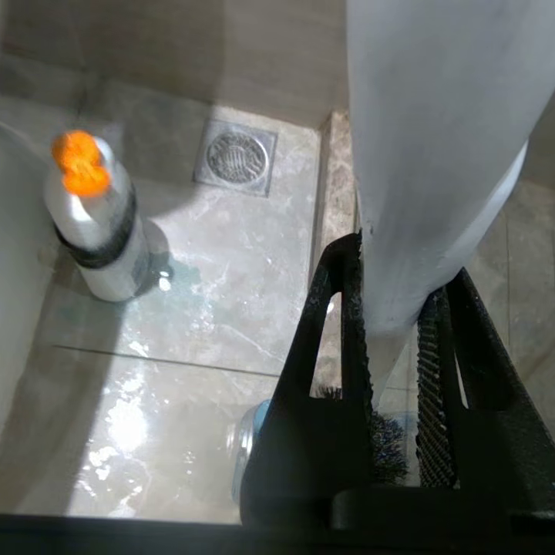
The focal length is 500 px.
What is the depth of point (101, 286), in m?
0.522
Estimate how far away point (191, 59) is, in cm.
62.7
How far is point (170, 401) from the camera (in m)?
0.557
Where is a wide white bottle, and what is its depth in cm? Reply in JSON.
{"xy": [92, 203], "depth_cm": 37.9}
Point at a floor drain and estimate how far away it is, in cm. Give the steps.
Position in the image: (235, 153)
Endpoints: (200, 149), (271, 165)
Span in pixels = √((271 − 200)² + (165 − 149)²) = 73 px
Actual span ≈ 9.8 cm
Distance from the camera = focal length × actual span / span in pixels = 500 × 9.8 / 73 = 67.1 cm
